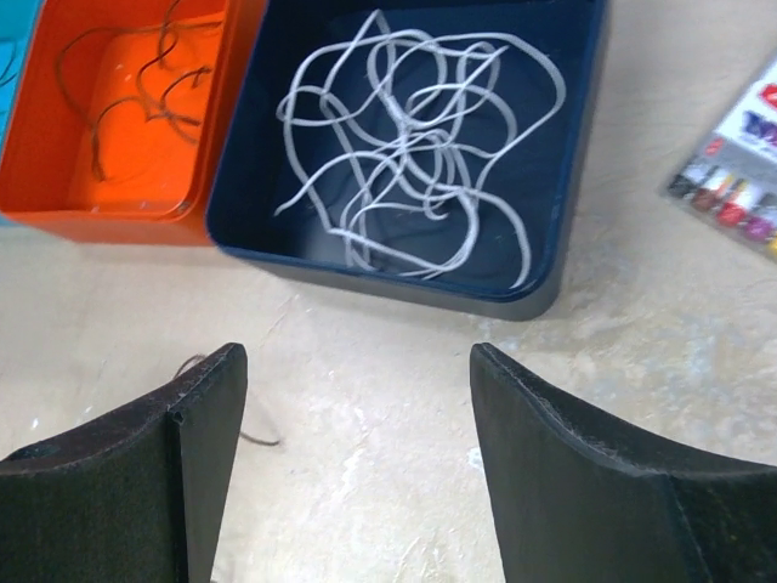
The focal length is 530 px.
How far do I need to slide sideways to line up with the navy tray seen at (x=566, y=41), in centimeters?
11.3 to the right
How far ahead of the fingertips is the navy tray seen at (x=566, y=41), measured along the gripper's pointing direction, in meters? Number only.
0.208
